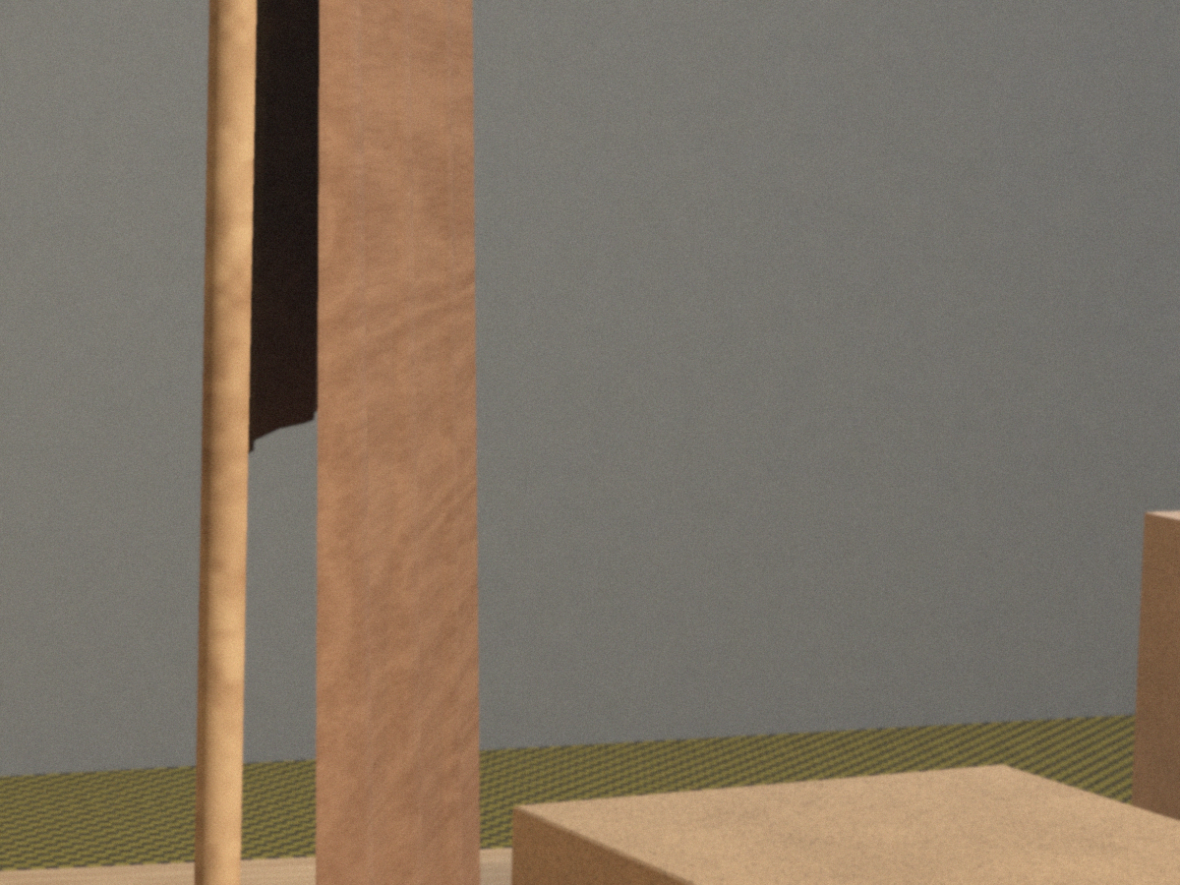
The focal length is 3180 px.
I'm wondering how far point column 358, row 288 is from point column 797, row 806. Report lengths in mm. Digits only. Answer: 544
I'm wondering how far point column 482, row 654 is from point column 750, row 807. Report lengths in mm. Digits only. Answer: 3428
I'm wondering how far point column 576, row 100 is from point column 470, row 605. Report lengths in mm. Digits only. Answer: 3791
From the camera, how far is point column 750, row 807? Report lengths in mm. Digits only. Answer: 984
